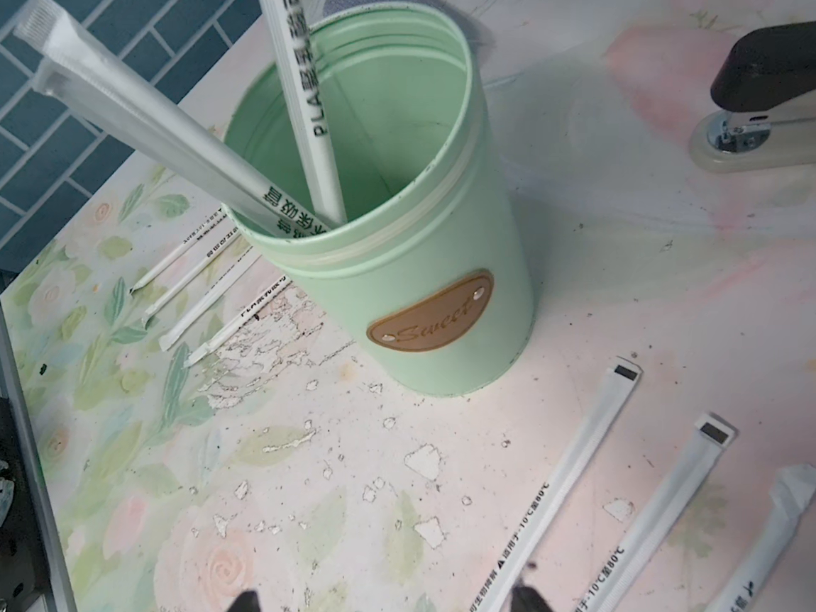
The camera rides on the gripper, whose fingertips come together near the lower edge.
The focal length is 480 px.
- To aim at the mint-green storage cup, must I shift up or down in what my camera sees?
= up
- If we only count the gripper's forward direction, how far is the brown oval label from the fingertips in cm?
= 12.8
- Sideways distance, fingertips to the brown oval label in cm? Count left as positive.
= -2.4
